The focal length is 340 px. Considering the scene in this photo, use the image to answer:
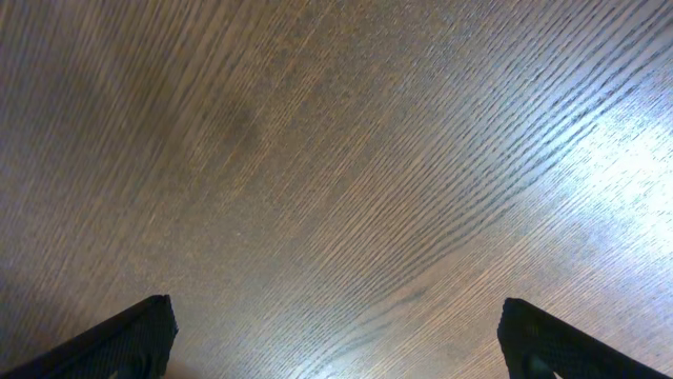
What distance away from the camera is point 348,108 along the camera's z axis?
0.584ft

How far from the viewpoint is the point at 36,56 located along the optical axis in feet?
0.565

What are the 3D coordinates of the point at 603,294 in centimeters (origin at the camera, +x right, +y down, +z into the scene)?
(17.5, 6.9, 21.9)

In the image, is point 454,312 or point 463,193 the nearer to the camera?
point 463,193

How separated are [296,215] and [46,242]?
0.534 feet

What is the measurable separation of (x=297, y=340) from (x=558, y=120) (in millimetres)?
213

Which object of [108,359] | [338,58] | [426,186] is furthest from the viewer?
[426,186]

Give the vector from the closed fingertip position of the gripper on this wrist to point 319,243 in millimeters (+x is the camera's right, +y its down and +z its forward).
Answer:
(-9, -1, 115)

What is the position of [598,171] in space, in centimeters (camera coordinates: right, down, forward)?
(14.7, -0.9, 18.7)

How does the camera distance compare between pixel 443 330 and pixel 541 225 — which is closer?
pixel 541 225

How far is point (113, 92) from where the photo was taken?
17.8 cm

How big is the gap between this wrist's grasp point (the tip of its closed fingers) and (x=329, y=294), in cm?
13.4

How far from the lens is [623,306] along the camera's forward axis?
223mm

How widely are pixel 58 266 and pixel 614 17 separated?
1.135 ft

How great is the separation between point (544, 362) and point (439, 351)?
18.6cm

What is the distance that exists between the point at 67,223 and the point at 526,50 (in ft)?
0.911

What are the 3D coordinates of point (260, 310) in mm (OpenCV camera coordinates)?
(-50, 83, 232)

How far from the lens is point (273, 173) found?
0.193m

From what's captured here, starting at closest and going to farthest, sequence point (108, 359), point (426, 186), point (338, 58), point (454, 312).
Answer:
point (108, 359)
point (338, 58)
point (426, 186)
point (454, 312)

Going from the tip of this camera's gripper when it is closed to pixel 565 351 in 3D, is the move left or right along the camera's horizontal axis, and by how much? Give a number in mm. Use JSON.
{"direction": "right", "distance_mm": 47}

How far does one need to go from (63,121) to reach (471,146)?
223mm

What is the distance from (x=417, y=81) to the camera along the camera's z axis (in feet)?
0.564

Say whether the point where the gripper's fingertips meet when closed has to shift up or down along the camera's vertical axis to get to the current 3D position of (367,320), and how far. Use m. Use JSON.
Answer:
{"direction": "down", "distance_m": 0.056}

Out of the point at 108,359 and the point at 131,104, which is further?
the point at 131,104

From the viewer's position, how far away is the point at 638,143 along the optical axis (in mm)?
181

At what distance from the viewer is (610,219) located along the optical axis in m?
0.199

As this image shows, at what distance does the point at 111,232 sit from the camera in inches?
8.32
